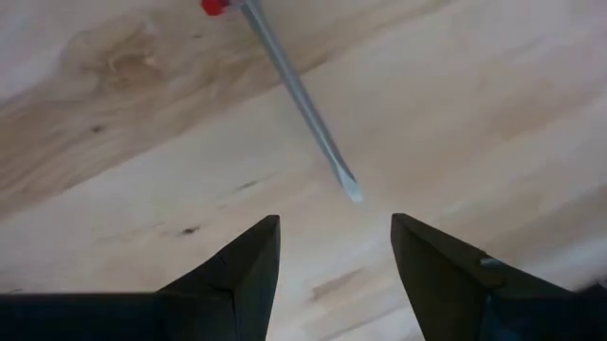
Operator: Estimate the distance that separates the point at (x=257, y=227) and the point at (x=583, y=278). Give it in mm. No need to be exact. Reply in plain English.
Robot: Straight-line distance, the point at (x=257, y=227) to the point at (x=583, y=278): 380 millimetres.
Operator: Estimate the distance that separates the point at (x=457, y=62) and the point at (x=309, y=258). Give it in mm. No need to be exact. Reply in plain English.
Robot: Straight-line distance, the point at (x=457, y=62) to the point at (x=309, y=258): 136 millimetres.
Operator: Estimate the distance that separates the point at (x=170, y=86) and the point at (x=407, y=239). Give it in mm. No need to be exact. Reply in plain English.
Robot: Straight-line distance, the point at (x=170, y=86) to the point at (x=407, y=239): 100 millimetres.
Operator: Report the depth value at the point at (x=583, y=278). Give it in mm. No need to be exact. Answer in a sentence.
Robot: Looking through the camera, the point at (x=583, y=278) is about 309 millimetres away.
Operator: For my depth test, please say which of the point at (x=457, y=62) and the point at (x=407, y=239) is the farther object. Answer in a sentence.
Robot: Between the point at (x=457, y=62) and the point at (x=407, y=239), the greater distance from the camera belongs to the point at (x=457, y=62).
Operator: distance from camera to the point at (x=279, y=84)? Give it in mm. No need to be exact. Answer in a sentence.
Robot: Measured from the camera, the point at (x=279, y=84) is 127 millimetres away.
